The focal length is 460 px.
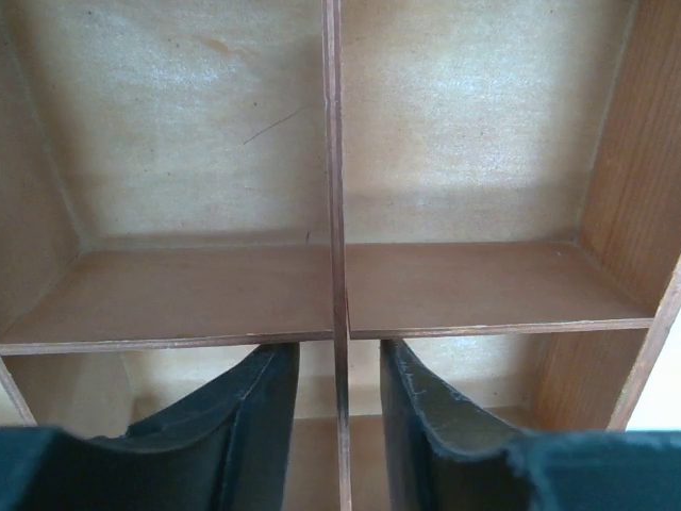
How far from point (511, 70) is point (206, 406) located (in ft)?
0.375

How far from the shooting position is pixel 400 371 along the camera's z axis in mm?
101

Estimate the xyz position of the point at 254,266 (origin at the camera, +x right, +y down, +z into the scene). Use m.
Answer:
(-0.026, 0.003, 0.140)

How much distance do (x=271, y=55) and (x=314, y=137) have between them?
0.080 feet

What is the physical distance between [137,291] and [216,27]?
0.073 meters

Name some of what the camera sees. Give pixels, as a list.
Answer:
- thin divider (333, 160)

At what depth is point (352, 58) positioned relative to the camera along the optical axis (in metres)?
0.123

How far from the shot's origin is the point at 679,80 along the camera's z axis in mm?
106

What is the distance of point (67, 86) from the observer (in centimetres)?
12.5

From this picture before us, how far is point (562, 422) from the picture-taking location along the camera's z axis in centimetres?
16.6

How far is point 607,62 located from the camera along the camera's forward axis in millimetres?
125

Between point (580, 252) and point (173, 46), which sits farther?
point (580, 252)

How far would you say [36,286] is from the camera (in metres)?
0.125

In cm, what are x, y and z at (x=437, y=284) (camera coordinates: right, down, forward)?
(2.8, 0.8, 13.0)

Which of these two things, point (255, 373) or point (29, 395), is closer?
point (255, 373)

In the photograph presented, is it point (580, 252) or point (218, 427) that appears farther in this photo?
point (580, 252)

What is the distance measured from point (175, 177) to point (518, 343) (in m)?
0.139

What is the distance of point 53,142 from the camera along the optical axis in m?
0.132
